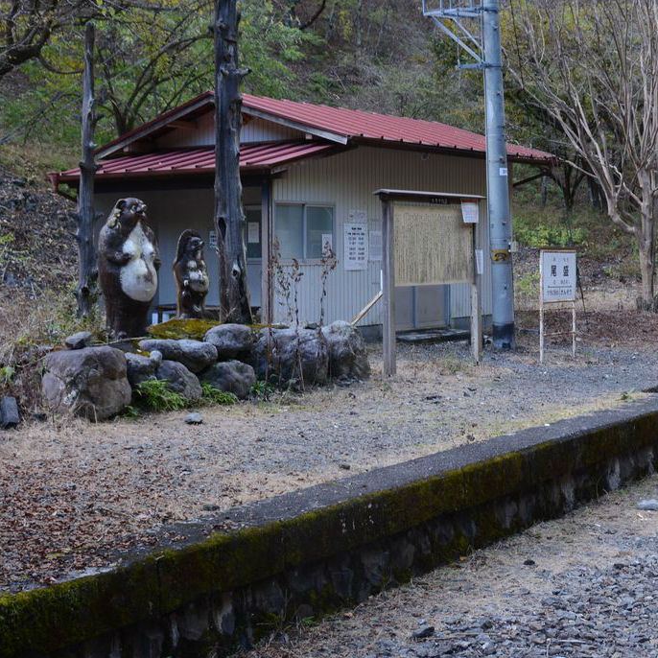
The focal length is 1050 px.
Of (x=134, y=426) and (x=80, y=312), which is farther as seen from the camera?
(x=80, y=312)

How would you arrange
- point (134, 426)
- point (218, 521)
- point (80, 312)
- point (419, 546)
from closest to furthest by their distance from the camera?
point (218, 521) → point (419, 546) → point (134, 426) → point (80, 312)

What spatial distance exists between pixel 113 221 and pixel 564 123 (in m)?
11.9

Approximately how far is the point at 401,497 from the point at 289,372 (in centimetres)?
513

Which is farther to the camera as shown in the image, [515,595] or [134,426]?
[134,426]

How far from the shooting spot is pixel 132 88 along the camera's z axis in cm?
2342

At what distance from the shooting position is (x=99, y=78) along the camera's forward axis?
22442 mm

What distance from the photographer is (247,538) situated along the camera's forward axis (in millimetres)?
4713

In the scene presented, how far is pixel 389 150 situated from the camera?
1653 centimetres

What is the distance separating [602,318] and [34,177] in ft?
39.6

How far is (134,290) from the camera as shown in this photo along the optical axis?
1053 cm

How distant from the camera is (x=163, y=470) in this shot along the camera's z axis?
258 inches

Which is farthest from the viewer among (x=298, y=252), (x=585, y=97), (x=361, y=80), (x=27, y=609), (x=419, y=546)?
(x=361, y=80)

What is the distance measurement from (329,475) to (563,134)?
22356 millimetres

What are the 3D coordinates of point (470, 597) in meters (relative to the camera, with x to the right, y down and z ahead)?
(0.73, 1.38, 5.47)

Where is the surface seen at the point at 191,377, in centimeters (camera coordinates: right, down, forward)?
(-124, 43, 950)

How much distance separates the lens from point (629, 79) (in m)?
18.4

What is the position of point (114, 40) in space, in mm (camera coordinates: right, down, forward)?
(-4515, -6071, 22039)

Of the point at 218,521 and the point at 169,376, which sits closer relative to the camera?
the point at 218,521

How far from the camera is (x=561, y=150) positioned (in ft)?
94.1

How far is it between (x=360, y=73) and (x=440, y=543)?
31276 mm

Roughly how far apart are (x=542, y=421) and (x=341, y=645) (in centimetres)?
377

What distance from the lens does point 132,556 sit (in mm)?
4319
